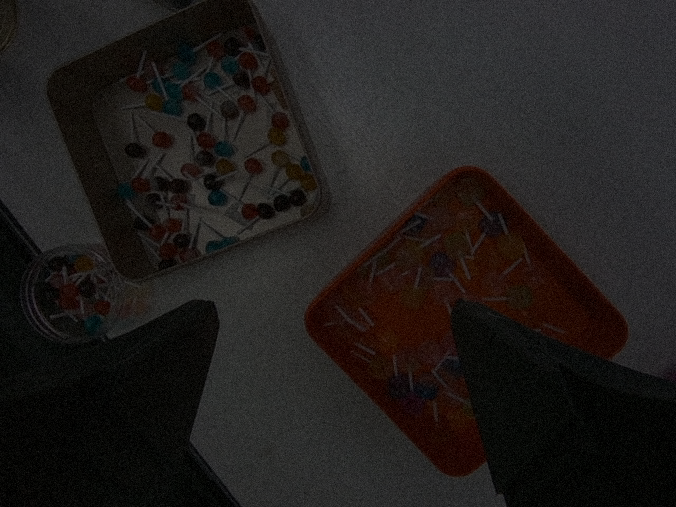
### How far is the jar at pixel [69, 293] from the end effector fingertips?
310 millimeters.

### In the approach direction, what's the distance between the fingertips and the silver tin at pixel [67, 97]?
244 millimeters.

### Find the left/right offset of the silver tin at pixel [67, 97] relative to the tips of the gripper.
Left: 225 millimeters.

